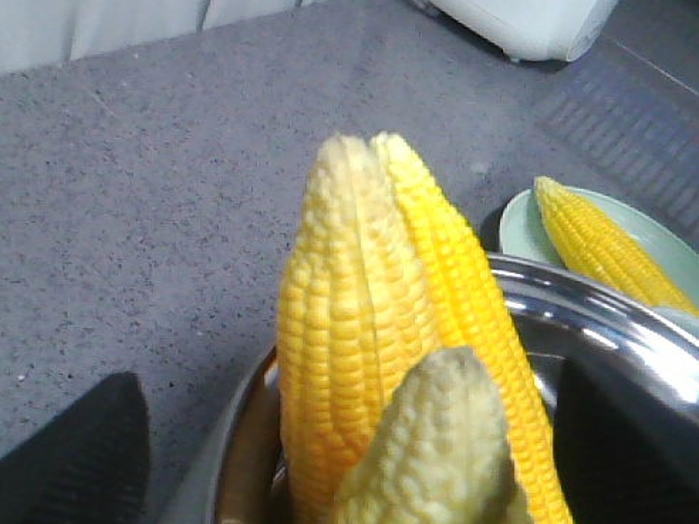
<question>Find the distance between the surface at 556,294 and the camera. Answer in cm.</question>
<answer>roughly 29.8 cm</answer>
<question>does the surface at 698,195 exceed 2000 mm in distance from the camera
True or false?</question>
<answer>false</answer>
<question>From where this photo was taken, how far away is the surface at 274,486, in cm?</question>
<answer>roughly 19.1 cm</answer>
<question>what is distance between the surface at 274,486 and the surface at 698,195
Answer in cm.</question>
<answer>roughly 65.5 cm</answer>
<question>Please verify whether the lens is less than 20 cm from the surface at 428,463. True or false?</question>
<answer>true</answer>
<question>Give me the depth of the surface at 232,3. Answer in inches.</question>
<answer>roughly 24.1 in</answer>
